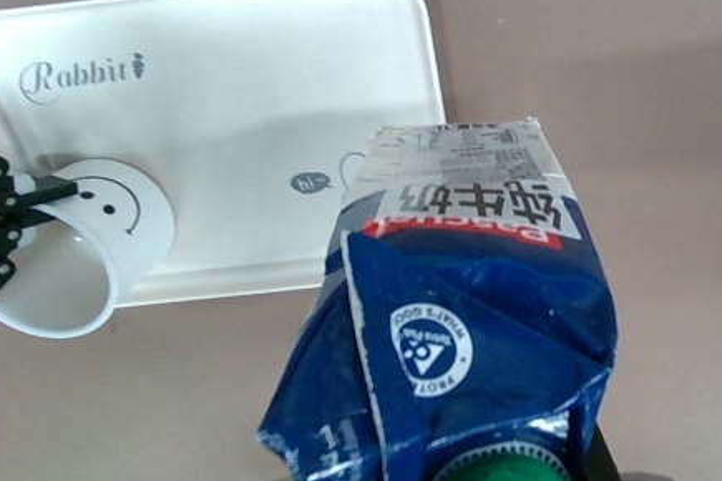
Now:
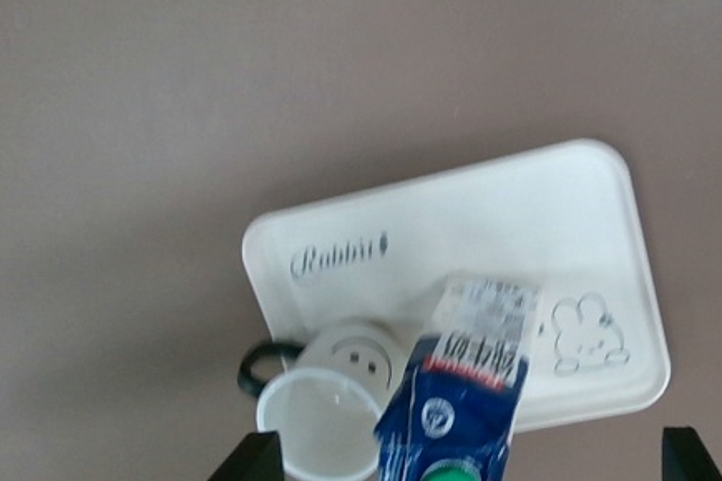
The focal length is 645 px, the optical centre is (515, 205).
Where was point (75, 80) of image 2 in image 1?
out of view
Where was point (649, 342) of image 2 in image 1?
hidden
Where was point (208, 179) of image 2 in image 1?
out of view
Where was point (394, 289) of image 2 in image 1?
[153, 122]
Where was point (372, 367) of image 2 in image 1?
[110, 208]
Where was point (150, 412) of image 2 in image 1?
out of view
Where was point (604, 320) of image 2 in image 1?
hidden
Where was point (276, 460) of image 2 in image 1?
on the gripper
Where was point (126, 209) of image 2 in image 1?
out of view
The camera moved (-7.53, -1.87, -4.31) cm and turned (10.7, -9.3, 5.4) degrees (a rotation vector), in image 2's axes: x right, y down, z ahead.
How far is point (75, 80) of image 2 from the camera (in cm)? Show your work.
Match in image 1: out of view, so can't triangulate
Depth: about 49.2 cm
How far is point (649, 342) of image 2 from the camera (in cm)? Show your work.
Match in image 1: hidden, so can't triangulate
Depth: about 50.0 cm
